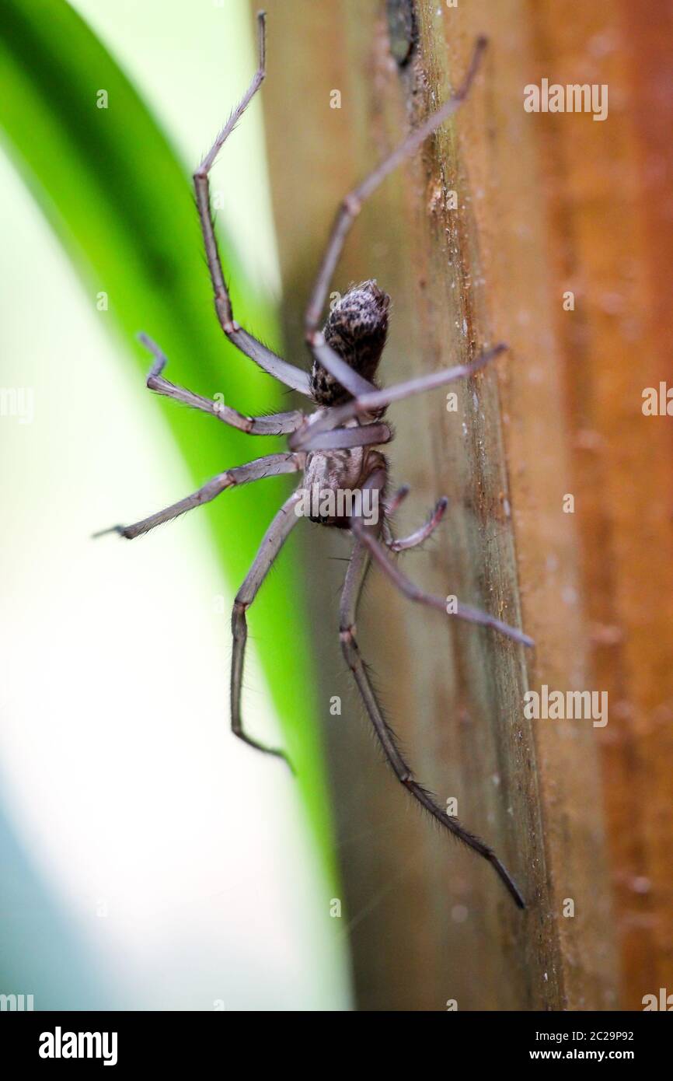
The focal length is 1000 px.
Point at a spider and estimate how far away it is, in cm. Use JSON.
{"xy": [331, 440], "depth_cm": 8.6}
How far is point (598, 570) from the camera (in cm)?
6.3
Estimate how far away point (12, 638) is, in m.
0.098
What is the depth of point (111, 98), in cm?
8.5
